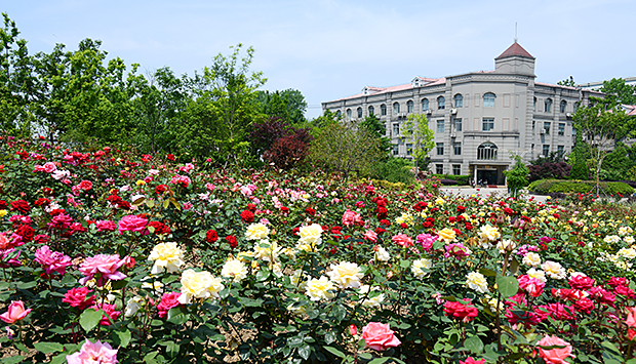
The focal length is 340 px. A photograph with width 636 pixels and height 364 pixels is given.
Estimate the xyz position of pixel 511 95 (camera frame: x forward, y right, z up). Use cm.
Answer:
(4034, 2265, 1009)

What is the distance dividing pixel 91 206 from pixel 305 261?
3.69m

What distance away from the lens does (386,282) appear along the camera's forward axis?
255 cm

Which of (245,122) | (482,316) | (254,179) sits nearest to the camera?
(482,316)

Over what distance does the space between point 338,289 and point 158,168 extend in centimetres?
453

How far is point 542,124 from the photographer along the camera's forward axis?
142 ft

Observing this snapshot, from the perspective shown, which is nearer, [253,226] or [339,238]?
[253,226]

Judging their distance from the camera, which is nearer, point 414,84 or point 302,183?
point 302,183

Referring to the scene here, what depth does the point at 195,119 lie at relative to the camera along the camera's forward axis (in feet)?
80.1

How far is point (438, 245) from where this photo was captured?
8.21 feet

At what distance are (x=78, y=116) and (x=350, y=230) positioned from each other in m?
26.6

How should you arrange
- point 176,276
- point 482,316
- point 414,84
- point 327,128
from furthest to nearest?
1. point 414,84
2. point 327,128
3. point 482,316
4. point 176,276

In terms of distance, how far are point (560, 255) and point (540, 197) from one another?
23.5m

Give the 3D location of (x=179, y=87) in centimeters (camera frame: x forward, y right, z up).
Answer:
(2542, -1026, 697)

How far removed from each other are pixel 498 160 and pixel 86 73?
42.5 m

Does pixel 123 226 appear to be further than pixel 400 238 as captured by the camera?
No

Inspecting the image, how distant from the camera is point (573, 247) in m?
4.00

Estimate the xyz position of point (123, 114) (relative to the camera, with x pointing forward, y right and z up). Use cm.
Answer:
(2514, -1419, 494)

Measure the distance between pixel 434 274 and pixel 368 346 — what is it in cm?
119

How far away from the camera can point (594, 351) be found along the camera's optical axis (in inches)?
84.8

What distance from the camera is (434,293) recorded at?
95.4 inches

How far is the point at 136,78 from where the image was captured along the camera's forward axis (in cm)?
2686

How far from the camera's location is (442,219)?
547 centimetres
